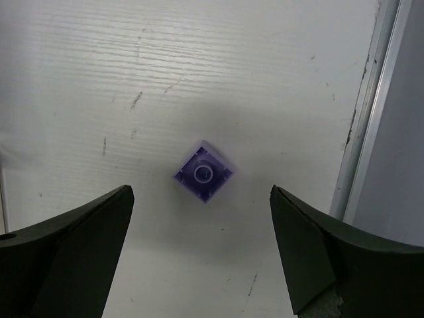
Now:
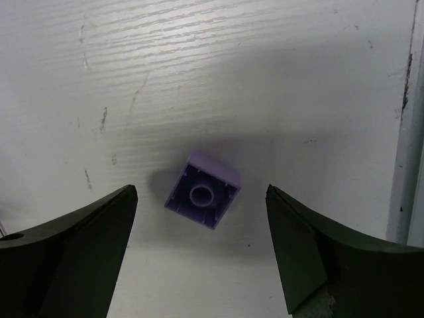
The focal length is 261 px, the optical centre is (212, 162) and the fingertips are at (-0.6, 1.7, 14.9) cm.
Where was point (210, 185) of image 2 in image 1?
[211, 166]
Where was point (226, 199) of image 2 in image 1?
[221, 180]
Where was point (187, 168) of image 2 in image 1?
[199, 150]
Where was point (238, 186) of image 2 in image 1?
[233, 171]
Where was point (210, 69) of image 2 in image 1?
[228, 85]
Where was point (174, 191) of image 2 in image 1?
[183, 166]
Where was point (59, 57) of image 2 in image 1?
[117, 45]
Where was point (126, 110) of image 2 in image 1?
[156, 98]
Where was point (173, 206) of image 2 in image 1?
[179, 178]
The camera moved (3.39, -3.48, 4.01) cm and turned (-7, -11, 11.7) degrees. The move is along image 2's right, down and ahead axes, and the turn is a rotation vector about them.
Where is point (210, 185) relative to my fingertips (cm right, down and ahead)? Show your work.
Same point in image 1: (211, 166)
Lens distortion: small
Corrected for the turn = (211, 166) rotated by (7, 11, -11.7) degrees = (259, 129)
Shift in y = 129 − 185 = -56 px
Pixels from centre = 129 − 162 = -33 px
Depth = (focal length × move down − pixels from centre × move ahead) / shift = (261 × (-3.48) − (-33) × 4.01) / (-56) = (-908.28 − (-132.33)) / (-56) = -775.95 / (-56) = 13.9 cm
Right of the camera = (x − centre x) × depth / focal length = (210 − 212) × 13.9 / 261 = -0.1 cm
Down from the camera = (y − centre y) × depth / focal length = (185 − 162) × 13.9 / 261 = 1.2 cm
From the fingertips = (right, down, depth) − fingertips = (-0.1, 1.2, 13.9) − (-0.6, 1.7, 14.9) = (0.5, -0.5, -1.0) cm
Would the fingertips close on that exact spot? maybe
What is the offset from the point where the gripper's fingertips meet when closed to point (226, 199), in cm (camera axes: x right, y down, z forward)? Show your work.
Same point in image 1: (221, 180)
Lens distortion: small
Corrected for the turn = (221, 180) rotated by (7, 11, -11.7) degrees = (272, 141)
Shift in y = 141 − 199 = -58 px
Pixels from centre = 141 − 162 = -21 px
Depth = (focal length × move down − pixels from centre × move ahead) / shift = (261 × (-3.48) − (-21) × 4.01) / (-58) = (-908.28 − (-84.21)) / (-58) = -824.07 / (-58) = 14.2 cm
Right of the camera = (x − centre x) × depth / focal length = (226 − 212) × 14.2 / 261 = 0.8 cm
Down from the camera = (y − centre y) × depth / focal length = (199 − 162) × 14.2 / 261 = 2.0 cm
From the fingertips = (right, down, depth) − fingertips = (0.8, 2.0, 14.2) − (-0.6, 1.7, 14.9) = (1.4, 0.3, -0.7) cm
Would the fingertips close on that exact spot? yes
